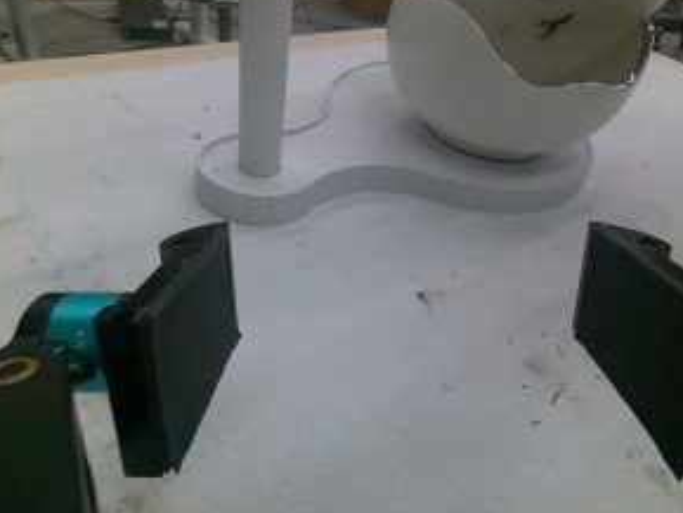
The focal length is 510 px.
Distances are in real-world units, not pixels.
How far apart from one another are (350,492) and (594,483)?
78 millimetres

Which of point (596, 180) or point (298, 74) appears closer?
point (596, 180)

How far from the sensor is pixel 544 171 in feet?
0.927

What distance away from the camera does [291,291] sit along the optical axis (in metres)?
0.203

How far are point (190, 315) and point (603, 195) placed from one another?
0.941ft

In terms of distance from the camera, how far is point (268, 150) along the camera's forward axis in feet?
0.760

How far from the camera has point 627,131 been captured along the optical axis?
15.11 inches

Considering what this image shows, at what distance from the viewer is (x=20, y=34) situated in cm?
147.3

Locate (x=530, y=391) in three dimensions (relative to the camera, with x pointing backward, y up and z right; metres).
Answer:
(-0.182, -0.049, 0.068)

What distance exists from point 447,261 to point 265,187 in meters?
0.089

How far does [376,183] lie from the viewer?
263 mm

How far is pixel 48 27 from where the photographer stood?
1.854 m

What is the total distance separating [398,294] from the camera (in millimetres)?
210

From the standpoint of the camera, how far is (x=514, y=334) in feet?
0.665

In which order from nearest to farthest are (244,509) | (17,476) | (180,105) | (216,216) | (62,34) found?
(17,476), (244,509), (216,216), (180,105), (62,34)

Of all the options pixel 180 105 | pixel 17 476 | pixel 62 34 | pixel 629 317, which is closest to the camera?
pixel 17 476

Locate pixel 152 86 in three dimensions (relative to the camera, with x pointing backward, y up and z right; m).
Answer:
(-0.319, 0.106, -0.117)

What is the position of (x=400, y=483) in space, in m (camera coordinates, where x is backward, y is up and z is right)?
(-0.150, -0.067, 0.017)

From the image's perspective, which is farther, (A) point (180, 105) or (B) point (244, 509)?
(A) point (180, 105)

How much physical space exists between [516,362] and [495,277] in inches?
1.86

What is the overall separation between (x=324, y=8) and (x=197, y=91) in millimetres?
2451

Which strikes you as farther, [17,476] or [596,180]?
[596,180]

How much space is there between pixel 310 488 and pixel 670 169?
0.334 metres
